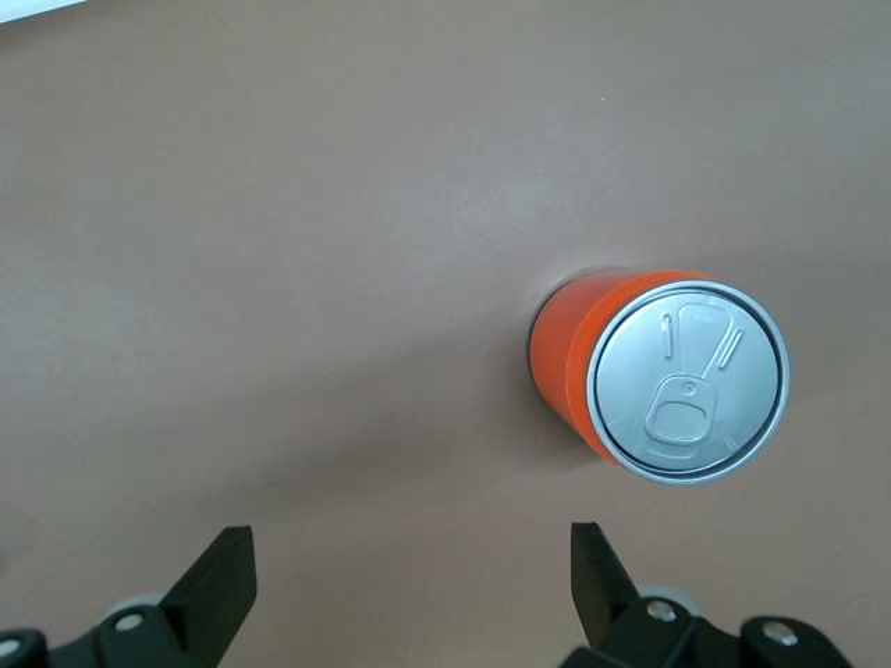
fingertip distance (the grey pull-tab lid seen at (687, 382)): 33.2 cm
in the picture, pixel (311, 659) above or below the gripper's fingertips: below
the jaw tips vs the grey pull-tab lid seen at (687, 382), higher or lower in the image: lower
